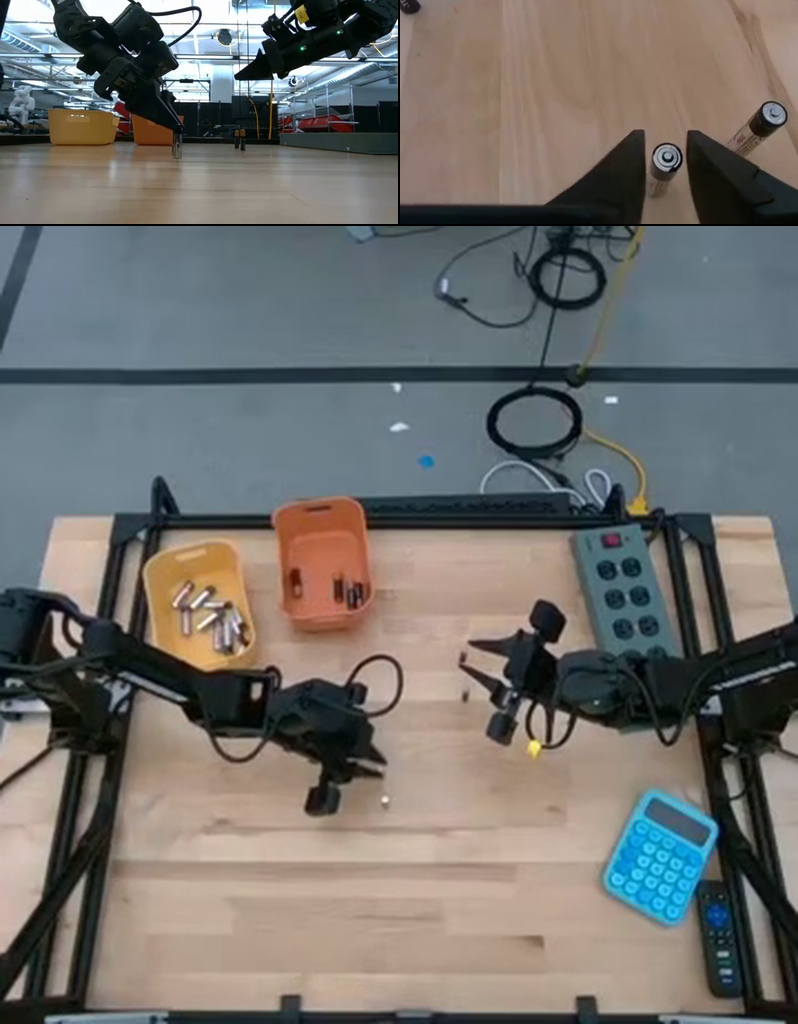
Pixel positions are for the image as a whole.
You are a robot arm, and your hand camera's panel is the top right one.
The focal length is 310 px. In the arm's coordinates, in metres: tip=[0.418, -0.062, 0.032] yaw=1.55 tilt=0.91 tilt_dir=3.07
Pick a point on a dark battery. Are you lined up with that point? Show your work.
Dark battery: pixel (760, 126)
Where the gripper would land if lowered straight down: (671, 143)
Error right in the image ≈ 0.034 m
Error up in the image ≈ 0.007 m
Image right, in the arm's axes = (cos(yaw), sin(yaw)) = (cos(1.55), sin(1.55)) = (0.021, 1.000)
Image up, in the arm's axes = (-sin(yaw), cos(yaw)) = (-1.000, 0.021)
Move = error right * image right + error up * image up = 0.034 * (0.021, 1.000) + 0.007 * (-1.000, 0.021) = (-0.006, 0.034) m
New position = tip + move = (0.418, -0.062) + (-0.006, 0.034) = (0.412, -0.028) m
Length of the move = sqrt((-0.006)^2 + 0.034^2) = 0.035 m
Lined up (within 0.02 m)? 0.035 >= 0.02, so no
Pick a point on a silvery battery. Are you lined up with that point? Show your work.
Silvery battery: pixel (665, 164)
Where the gripper would land if lowered straight down: (671, 143)
Error right in the image ≈ -0.003 m
Error up in the image ≈ -0.010 m
Image right, in the arm's axes = (cos(yaw), sin(yaw)) = (cos(1.55), sin(1.55)) = (0.021, 1.000)
Image up, in the arm's axes = (-sin(yaw), cos(yaw)) = (-1.000, 0.021)
Move = error right * image right + error up * image up = -0.003 * (0.021, 1.000) + (-0.010) * (-1.000, 0.021) = (0.010, -0.003) m
New position = tip + move = (0.418, -0.062) + (0.010, -0.003) = (0.428, -0.065) m
Length of the move = sqrt(0.010^2 + (-0.003)^2) = 0.010 m
Lined up (within 0.02 m)? 0.010 < 0.02, so yes
